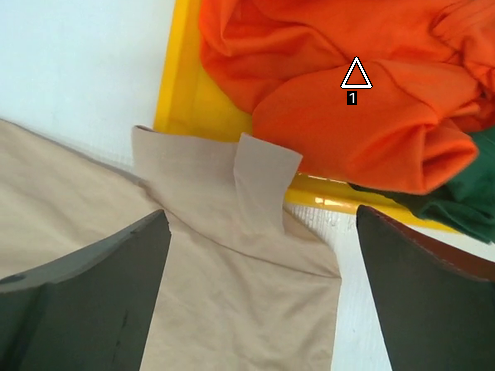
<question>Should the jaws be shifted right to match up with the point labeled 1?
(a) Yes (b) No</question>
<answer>a</answer>
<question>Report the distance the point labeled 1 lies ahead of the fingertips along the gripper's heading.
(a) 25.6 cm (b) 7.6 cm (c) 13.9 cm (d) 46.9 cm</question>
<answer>c</answer>
